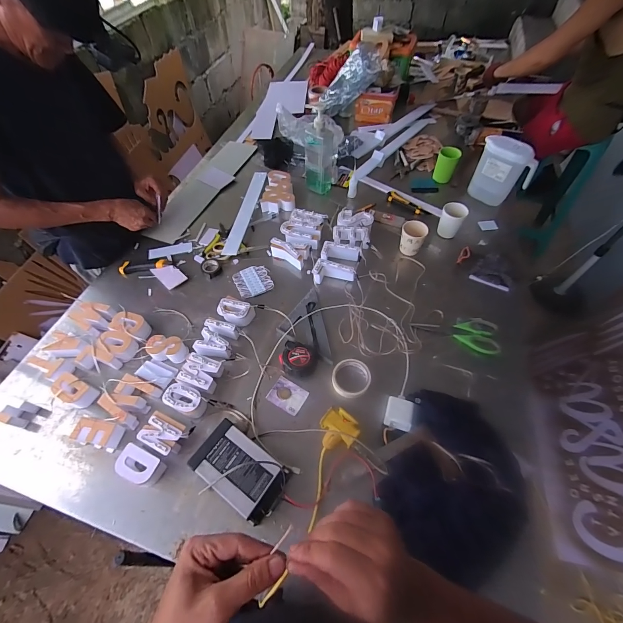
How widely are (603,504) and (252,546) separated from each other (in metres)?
1.370

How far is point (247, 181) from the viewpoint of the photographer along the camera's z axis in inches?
47.83

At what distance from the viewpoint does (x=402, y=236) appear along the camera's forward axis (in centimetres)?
96.0

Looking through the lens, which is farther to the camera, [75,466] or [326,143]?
[326,143]

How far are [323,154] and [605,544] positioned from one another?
1664 millimetres

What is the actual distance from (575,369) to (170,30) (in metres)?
2.933

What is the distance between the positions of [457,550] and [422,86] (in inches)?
82.04

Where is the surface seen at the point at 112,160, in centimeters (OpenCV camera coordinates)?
(-62.6, -47.7, 98.9)

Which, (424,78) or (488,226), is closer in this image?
(488,226)

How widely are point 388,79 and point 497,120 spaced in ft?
1.870

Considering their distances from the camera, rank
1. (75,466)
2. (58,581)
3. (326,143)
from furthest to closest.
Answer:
(58,581) > (326,143) > (75,466)

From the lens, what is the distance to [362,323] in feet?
2.734

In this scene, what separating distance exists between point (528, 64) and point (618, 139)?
2.457 feet

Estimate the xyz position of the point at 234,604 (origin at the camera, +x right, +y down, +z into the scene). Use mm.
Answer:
(-63, 238, 255)

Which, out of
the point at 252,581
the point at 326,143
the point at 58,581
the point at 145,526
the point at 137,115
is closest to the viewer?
the point at 252,581

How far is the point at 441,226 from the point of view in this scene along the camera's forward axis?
40.09 inches

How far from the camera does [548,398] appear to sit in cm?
137.2

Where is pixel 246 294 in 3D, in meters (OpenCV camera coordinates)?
(-0.186, -0.049, 0.903)

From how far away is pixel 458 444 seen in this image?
625mm

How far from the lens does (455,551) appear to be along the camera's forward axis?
553 millimetres

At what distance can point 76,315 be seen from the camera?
0.837 m

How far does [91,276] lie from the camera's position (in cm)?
99.9

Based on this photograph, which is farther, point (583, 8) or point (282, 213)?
point (583, 8)
